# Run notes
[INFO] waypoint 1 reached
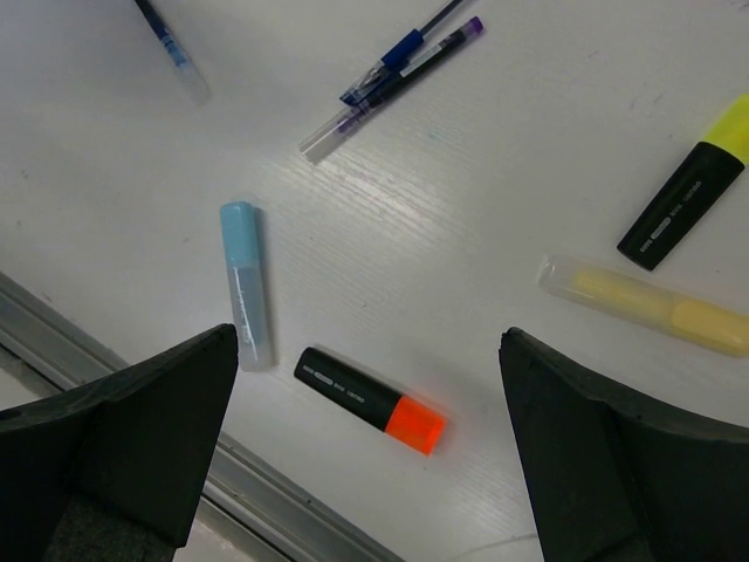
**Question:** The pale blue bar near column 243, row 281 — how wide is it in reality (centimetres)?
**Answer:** 2.3 cm

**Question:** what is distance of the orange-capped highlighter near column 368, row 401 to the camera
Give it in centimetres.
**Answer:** I'd say 29.6 cm.

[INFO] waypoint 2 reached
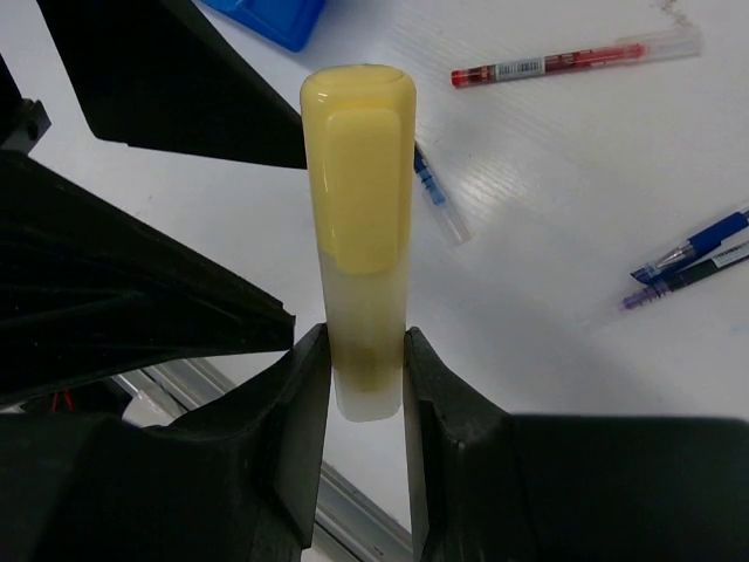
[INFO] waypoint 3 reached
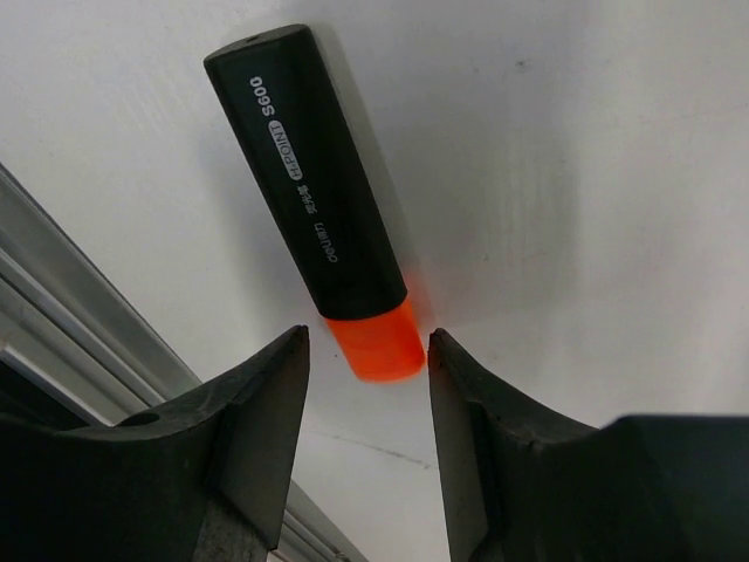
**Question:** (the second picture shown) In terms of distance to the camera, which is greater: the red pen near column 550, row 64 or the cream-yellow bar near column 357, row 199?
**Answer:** The red pen is more distant.

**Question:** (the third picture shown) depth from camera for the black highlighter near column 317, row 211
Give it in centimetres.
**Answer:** 11.1 cm, roughly.

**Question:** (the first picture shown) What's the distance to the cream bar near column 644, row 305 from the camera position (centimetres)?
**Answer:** Maybe 26.1 cm.

